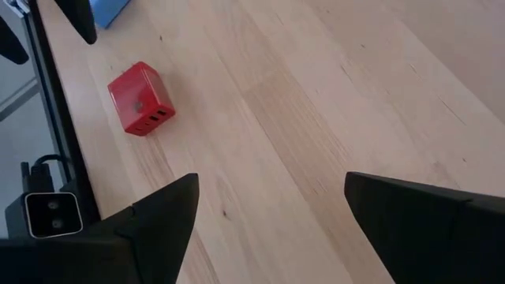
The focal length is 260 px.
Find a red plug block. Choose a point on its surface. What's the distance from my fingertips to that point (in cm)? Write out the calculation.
Where the fingertips would meet: pixel (276, 184), depth ≈ 10.9 cm
Red plug block: pixel (139, 94), depth ≈ 23.8 cm
Ahead = object depth - fingertip depth = 23.8 - 10.9 = 12.9 cm
Right of the fingertips ≈ -11.5 cm
Down from the fingertips ≈ -6.2 cm
Straight-line distance = sqrt(ahead^2 + right^2 + down^2) = sqrt(12.9^2 + (-11.5)^2 + (-6.2)^2) = 18.4 cm
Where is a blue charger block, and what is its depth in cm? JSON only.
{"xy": [104, 19], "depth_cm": 30.1}
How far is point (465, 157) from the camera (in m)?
0.174
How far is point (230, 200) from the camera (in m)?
0.219
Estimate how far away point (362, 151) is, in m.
0.195
